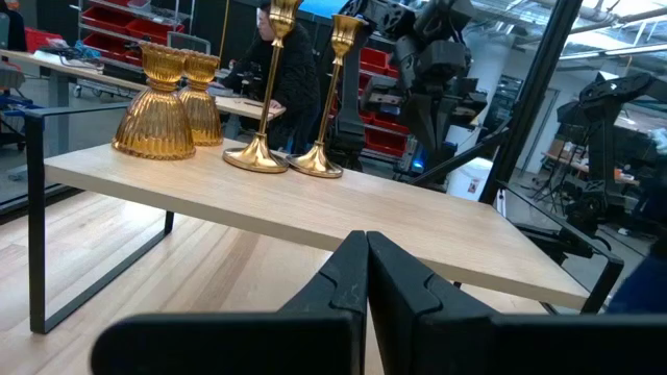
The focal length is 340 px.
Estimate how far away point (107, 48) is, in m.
4.606
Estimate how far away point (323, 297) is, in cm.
6.4
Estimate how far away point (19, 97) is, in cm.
272.9
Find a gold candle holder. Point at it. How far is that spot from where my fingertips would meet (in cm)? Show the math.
Where the fingertips would meet: pixel (367, 249), depth: about 11.0 cm
Gold candle holder: pixel (153, 133), depth: about 28.8 cm
Ahead = object depth - fingertip depth = 28.8 - 11.0 = 17.8 cm
Right of the fingertips: about -16.7 cm
Down from the fingertips: about -6.8 cm
Total distance = sqrt(ahead^2 + right^2 + down^2) = sqrt(17.8^2 + (-16.7)^2 + (-6.8)^2) = 25.3 cm
